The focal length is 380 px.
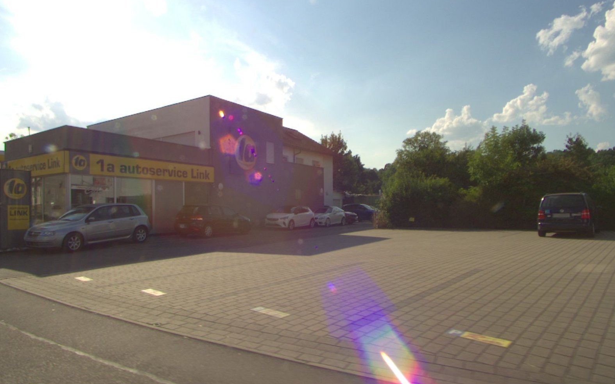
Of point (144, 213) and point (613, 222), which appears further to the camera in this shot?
point (613, 222)

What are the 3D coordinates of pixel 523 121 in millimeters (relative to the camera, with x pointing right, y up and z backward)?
(15563, 4897, -28758)

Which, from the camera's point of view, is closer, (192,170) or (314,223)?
(192,170)

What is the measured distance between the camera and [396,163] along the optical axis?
3114cm

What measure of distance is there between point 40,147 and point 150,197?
15.3ft

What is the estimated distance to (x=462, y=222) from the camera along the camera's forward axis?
21.2m

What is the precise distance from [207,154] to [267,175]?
5081mm

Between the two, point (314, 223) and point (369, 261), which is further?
point (314, 223)

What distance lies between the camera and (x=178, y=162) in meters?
18.4

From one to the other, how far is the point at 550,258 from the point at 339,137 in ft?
159

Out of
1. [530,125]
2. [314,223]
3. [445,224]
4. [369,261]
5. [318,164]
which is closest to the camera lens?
[369,261]

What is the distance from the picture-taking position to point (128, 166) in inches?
624

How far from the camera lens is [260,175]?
23431 millimetres

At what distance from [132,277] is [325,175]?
29972mm

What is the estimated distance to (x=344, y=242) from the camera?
15.4m

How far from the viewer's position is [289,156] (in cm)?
3143

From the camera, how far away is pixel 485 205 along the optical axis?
20756 millimetres

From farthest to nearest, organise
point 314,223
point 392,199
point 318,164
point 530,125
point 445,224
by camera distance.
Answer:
point 318,164 → point 530,125 → point 314,223 → point 392,199 → point 445,224

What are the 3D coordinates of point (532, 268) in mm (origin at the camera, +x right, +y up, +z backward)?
(4535, -1486, -7951)

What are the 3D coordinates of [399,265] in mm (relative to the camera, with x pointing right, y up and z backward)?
(2033, -1567, -8595)

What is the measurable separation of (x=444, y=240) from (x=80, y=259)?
12.6 meters

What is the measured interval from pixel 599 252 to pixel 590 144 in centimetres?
1930

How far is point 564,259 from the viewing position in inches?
363
